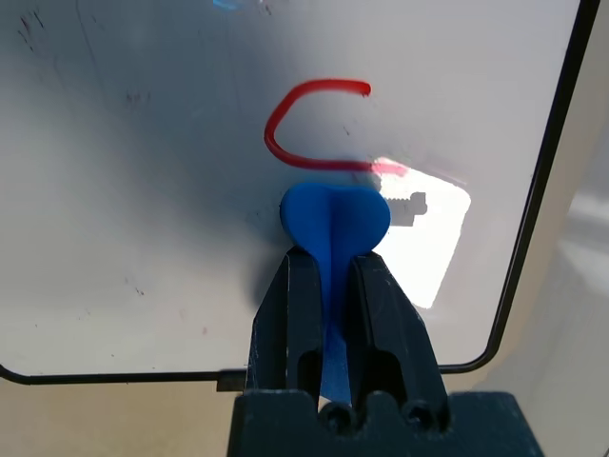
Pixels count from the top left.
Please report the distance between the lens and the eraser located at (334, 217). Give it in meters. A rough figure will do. Approximately 0.11 meters
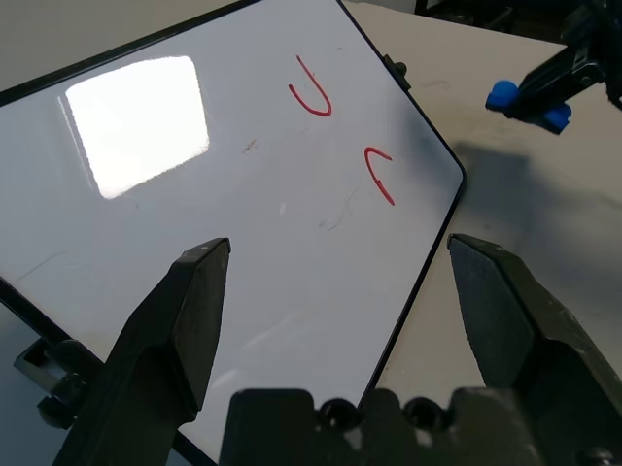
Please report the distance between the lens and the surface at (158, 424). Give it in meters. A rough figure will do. Approximately 0.07 meters
